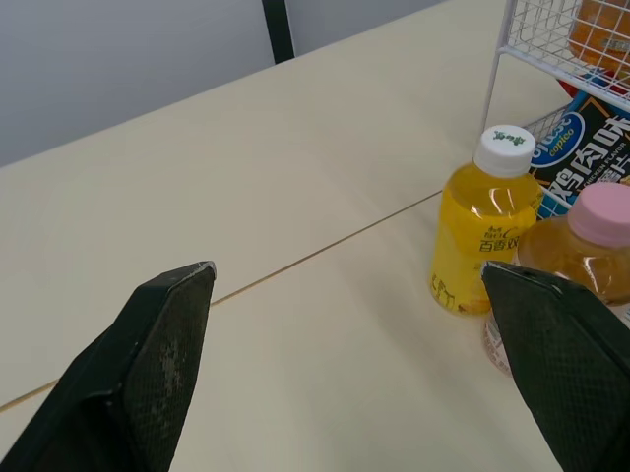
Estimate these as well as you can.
1. With axes x forward, y left, z up, give the vector in centimeters that goes from the camera to the pink-capped bottle.
(19.0, -13.1, -0.5)
